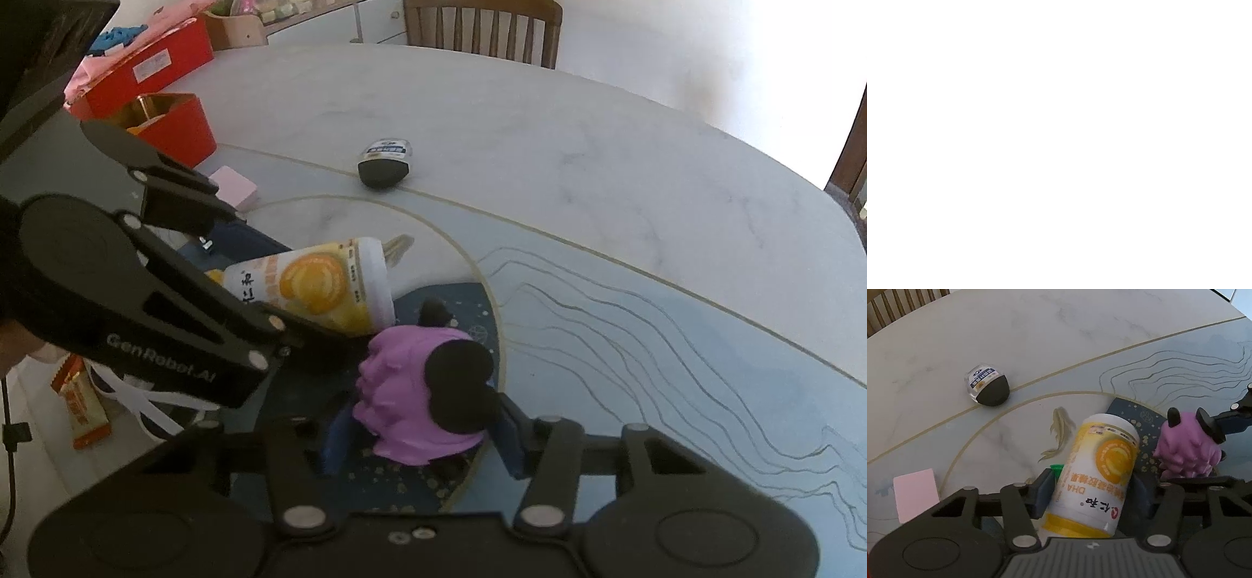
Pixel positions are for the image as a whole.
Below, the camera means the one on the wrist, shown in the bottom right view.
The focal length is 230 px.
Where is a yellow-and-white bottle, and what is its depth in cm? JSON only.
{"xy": [1097, 475], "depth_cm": 12.7}
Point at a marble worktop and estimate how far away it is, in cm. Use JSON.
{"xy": [1064, 315], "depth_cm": 28.2}
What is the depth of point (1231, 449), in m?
0.192
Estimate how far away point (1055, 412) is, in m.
0.203
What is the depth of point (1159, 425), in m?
0.202
